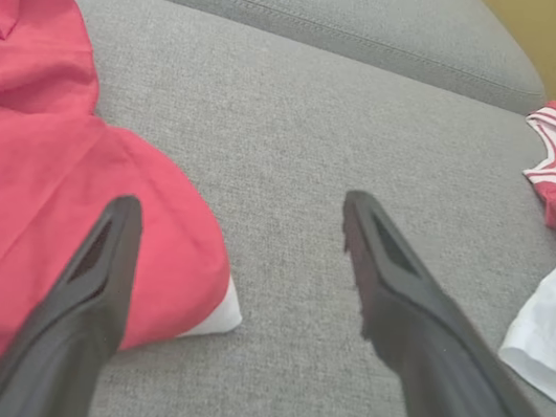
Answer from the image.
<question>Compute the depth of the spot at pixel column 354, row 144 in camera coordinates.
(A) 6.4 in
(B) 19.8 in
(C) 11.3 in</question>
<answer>C</answer>
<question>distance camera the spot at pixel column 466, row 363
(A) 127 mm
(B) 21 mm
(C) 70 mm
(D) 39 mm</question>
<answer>C</answer>
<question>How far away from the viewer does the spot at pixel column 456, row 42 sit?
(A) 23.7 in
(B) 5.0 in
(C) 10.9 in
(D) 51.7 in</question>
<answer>A</answer>
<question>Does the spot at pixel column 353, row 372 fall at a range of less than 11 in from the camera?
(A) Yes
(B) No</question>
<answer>A</answer>
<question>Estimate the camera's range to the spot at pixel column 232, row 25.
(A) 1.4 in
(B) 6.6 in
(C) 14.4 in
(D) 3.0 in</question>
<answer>C</answer>
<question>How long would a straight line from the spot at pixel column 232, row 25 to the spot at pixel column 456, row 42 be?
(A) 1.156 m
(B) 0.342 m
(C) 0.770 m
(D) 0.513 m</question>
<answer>B</answer>
